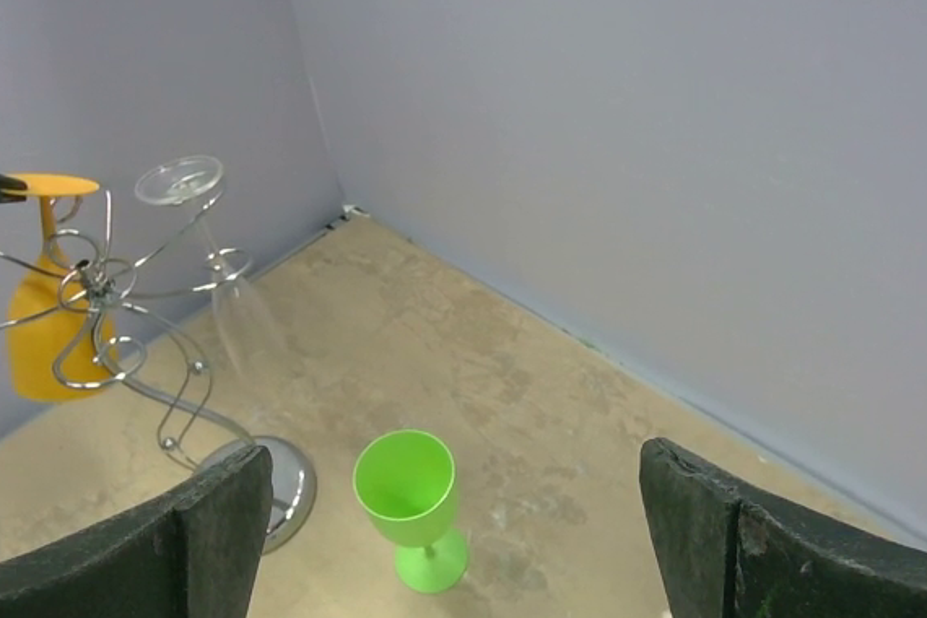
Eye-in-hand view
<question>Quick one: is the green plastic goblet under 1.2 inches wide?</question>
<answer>No.</answer>
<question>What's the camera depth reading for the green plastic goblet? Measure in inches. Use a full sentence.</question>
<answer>The green plastic goblet appears at a camera distance of 22.5 inches.</answer>
